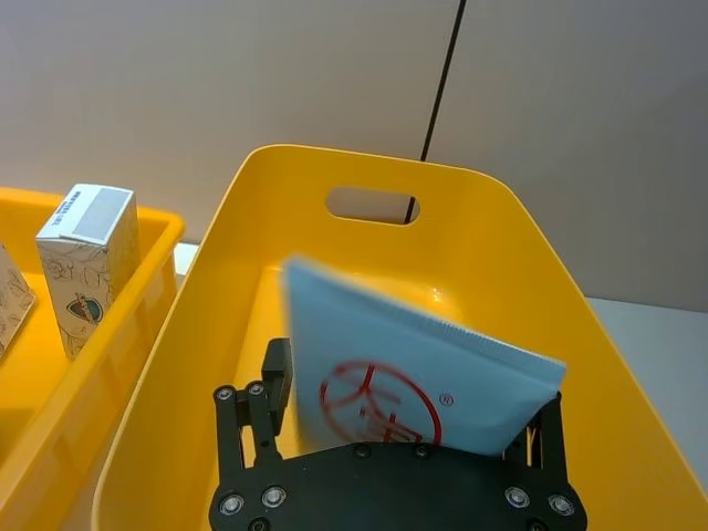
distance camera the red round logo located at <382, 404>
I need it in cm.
The camera is 12.7 cm from the red round logo located at <382, 404>.

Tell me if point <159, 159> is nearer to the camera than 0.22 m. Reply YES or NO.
NO.

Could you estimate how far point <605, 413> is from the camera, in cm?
It's about 20.7 cm away.

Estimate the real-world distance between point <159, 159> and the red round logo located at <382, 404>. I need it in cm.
It comes to 32.0 cm.

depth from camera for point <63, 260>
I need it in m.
I'd say 0.235 m.

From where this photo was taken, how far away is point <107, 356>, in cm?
About 22.9 cm.

